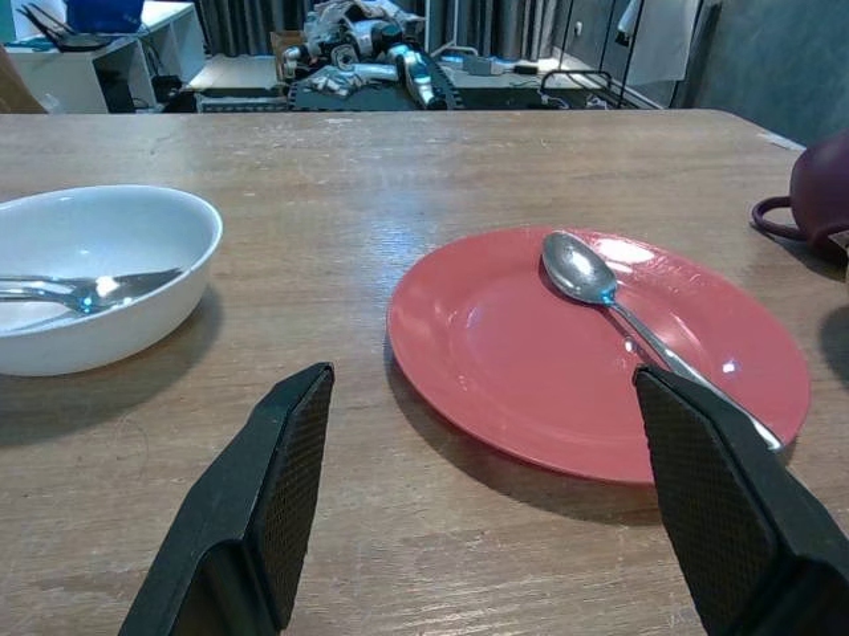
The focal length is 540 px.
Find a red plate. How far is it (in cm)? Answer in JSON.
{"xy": [597, 347], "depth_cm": 26.8}
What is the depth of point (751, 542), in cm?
6.9
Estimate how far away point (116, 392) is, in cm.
23.4
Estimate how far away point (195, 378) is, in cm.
24.5
